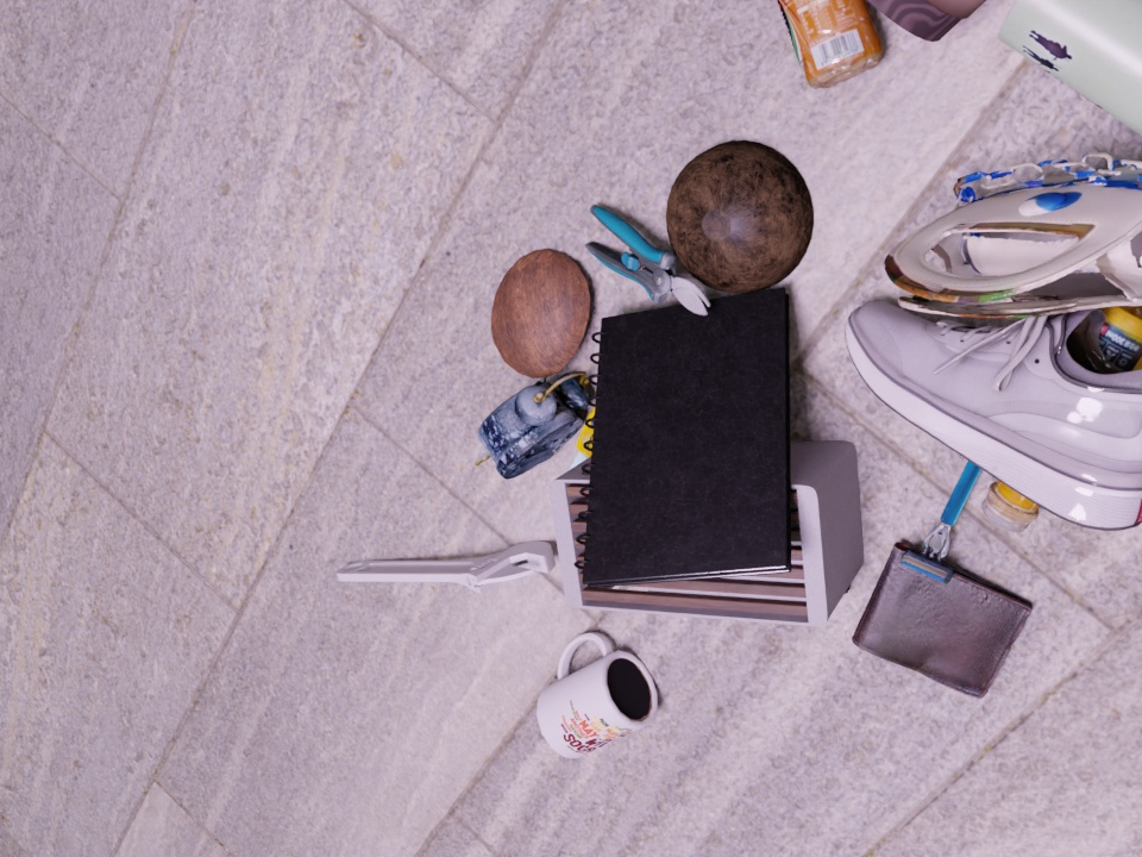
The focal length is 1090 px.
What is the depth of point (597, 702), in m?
1.008
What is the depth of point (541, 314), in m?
0.943
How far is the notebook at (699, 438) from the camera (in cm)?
84.9
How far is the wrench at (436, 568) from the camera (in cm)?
108.1
